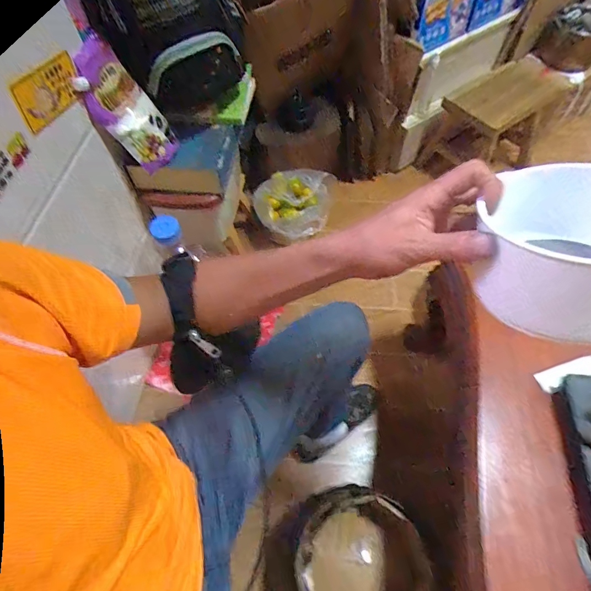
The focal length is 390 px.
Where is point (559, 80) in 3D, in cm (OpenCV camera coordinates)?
(86.7, -70.5, 129.2)

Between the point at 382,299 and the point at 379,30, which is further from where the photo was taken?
the point at 382,299

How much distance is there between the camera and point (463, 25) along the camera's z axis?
1.251 metres

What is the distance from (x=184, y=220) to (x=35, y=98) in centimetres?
42.0

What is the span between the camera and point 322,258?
1.218ft

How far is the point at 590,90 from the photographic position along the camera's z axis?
61.60 inches

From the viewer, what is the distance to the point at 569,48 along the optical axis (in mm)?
1394

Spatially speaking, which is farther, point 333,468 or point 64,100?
point 333,468

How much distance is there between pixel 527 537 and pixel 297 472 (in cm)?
55.7

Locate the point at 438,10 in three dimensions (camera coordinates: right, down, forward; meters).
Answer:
(0.413, -0.823, 1.137)

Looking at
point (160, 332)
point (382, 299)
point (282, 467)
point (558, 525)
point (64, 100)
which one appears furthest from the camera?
point (382, 299)

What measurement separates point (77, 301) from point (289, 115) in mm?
1011

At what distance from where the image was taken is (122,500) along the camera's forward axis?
1.102ft

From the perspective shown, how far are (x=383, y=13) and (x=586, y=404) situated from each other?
986 millimetres

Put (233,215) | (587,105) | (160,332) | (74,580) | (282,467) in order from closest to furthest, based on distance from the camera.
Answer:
1. (74,580)
2. (160,332)
3. (282,467)
4. (233,215)
5. (587,105)

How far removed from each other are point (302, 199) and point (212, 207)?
1.338 ft

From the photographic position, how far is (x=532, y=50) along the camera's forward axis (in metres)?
1.532

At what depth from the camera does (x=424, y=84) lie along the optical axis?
1363 millimetres

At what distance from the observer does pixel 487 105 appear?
1.261 meters

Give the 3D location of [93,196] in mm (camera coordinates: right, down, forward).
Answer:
(-440, -216, 858)

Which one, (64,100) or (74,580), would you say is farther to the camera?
(64,100)

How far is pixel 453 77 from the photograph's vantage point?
1.404 metres

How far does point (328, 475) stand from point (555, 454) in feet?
1.827
